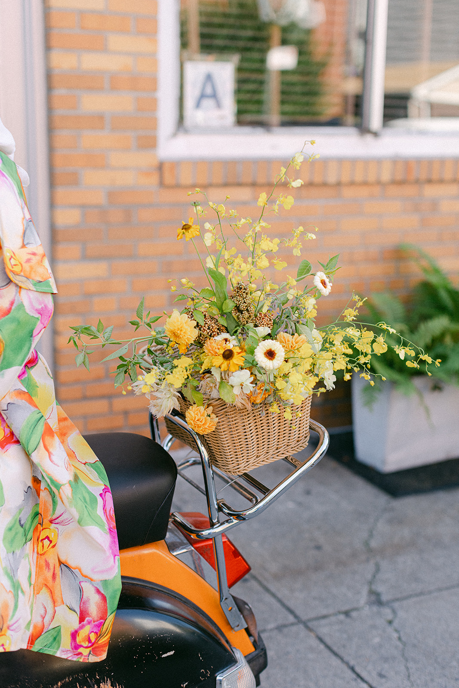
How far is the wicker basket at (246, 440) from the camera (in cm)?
162.1
